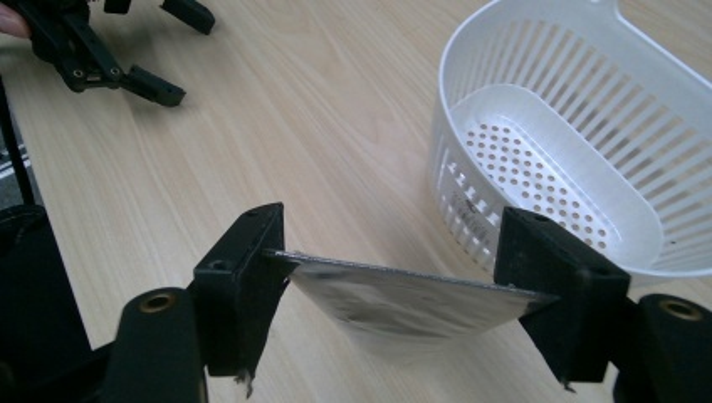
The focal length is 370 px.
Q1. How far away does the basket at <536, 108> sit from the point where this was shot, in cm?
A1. 26 centimetres

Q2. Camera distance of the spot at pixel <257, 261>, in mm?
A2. 78 millimetres

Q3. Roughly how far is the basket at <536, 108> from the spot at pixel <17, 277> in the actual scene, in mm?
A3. 454 millimetres

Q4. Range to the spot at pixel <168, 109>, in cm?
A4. 30 centimetres

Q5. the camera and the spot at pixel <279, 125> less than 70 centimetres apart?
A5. Yep

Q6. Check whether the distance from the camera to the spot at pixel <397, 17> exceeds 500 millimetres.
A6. Nope

